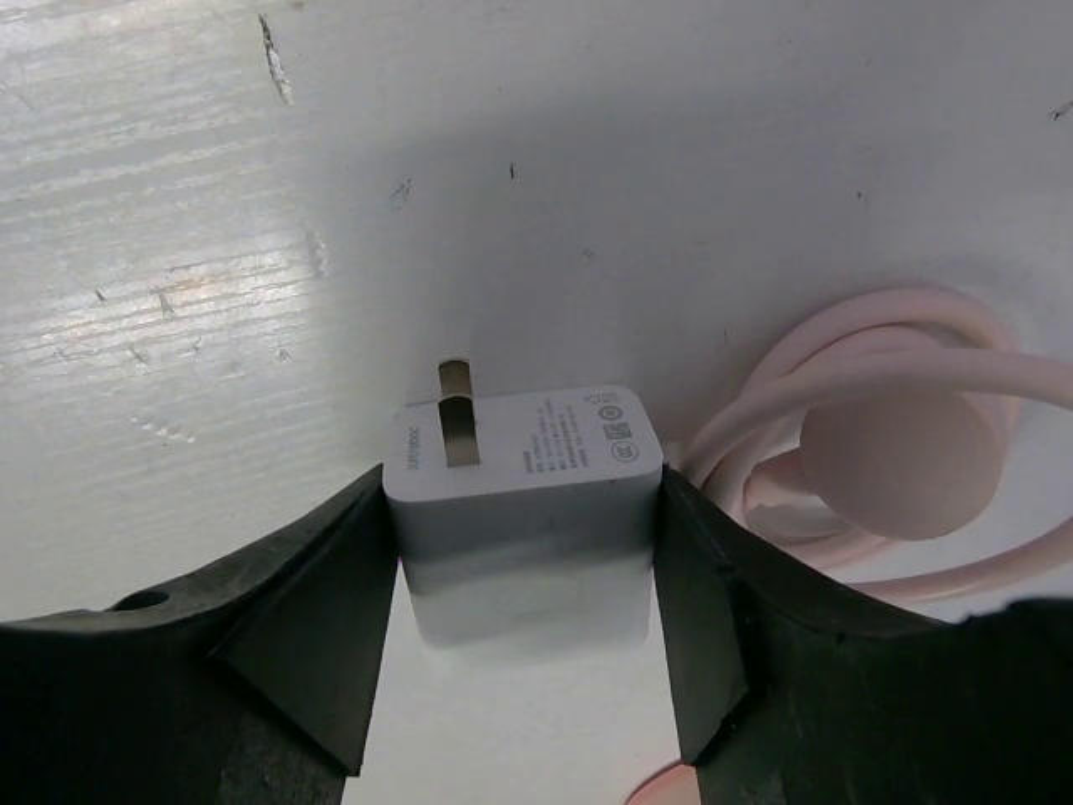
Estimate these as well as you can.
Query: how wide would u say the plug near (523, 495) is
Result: Roughly 5.1 cm
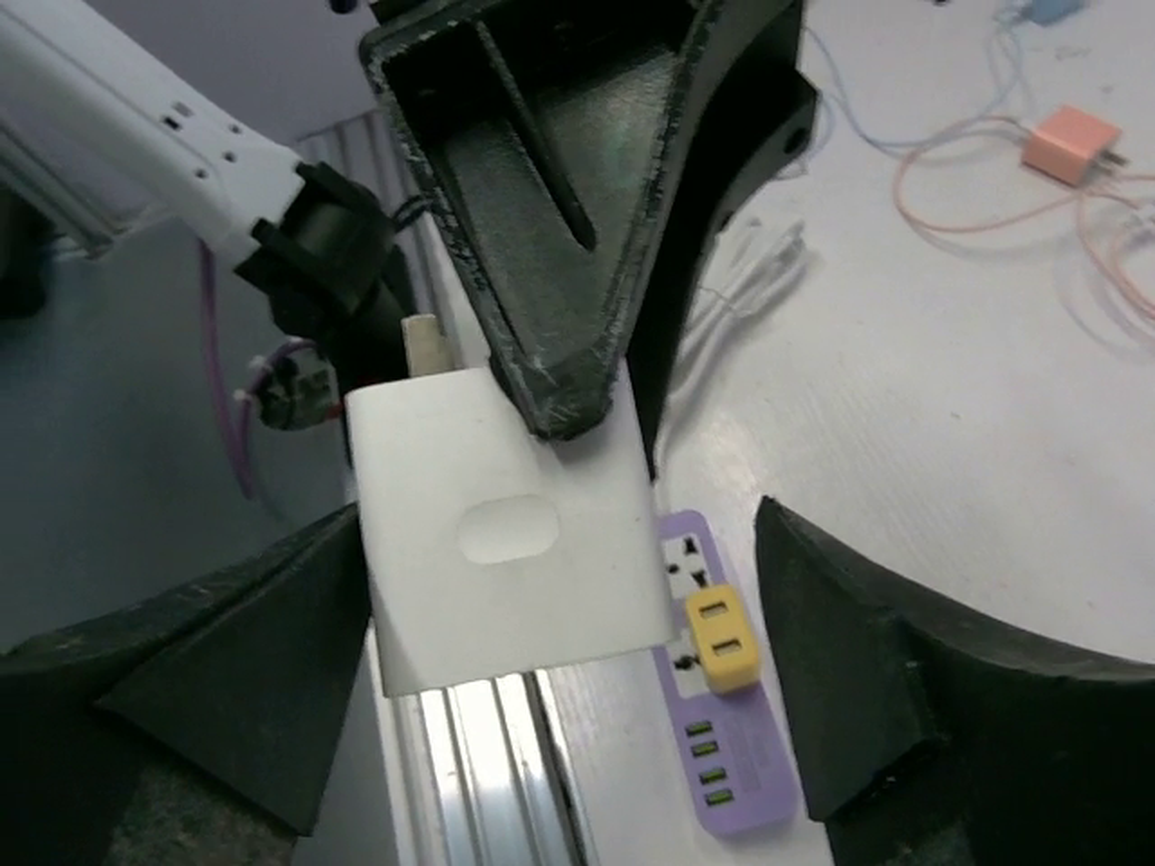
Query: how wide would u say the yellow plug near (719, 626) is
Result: Roughly 2.5 cm
